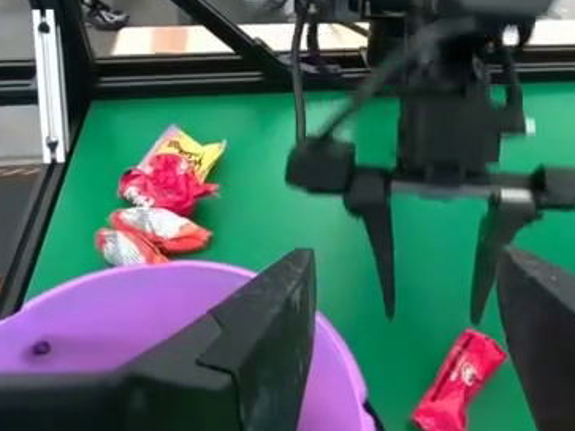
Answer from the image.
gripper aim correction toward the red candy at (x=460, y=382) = right: 0.06 m, down: 0.18 m
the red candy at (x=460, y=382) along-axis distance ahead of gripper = 0.17 m
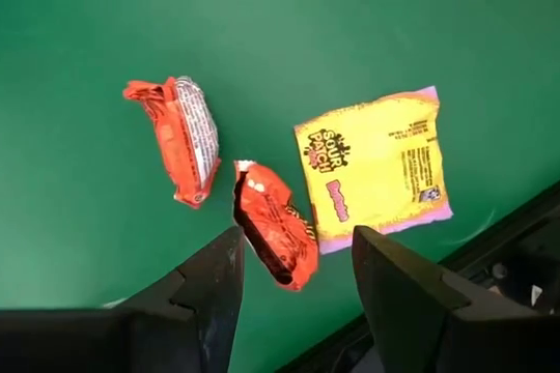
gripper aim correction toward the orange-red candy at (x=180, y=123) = left: 0.05 m, up: 0.03 m
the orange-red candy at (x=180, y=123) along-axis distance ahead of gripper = 0.06 m
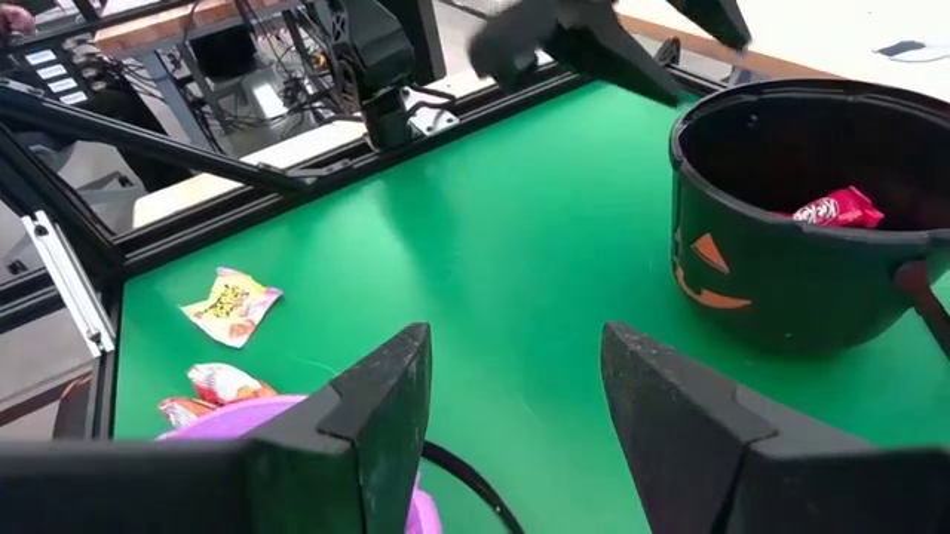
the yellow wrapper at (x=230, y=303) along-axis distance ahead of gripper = 0.33 m
